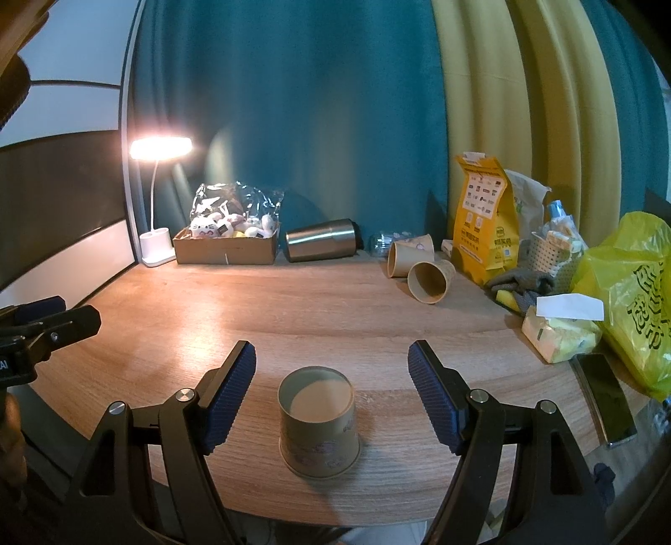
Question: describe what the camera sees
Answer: A two-jawed gripper faces a paper cup on a wood-grain table, with a lit lamp, a box of small white toys, more cups, bags and a phone around it, and blue and yellow curtains behind.

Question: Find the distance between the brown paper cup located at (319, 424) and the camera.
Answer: About 0.142 m.

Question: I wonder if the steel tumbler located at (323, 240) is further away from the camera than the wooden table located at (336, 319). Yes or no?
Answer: yes

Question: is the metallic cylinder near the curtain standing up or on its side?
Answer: on its side

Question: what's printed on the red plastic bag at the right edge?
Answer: The plastic bag at the right edge is yellow-green, not red, and it has dark lettering on it.

